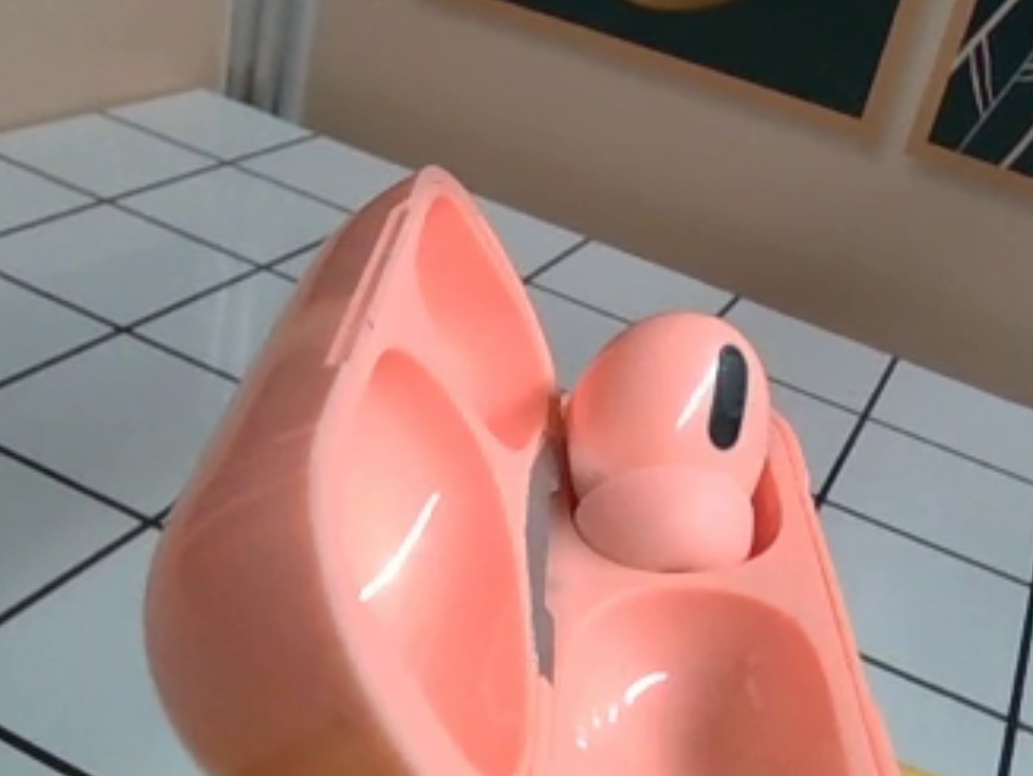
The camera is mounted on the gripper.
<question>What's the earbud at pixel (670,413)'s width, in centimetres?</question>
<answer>1.4 cm</answer>
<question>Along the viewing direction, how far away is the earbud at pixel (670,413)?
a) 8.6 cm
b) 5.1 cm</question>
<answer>a</answer>
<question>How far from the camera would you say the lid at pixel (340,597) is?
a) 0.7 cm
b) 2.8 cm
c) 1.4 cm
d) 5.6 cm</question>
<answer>d</answer>
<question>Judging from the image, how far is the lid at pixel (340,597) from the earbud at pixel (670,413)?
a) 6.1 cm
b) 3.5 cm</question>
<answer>b</answer>
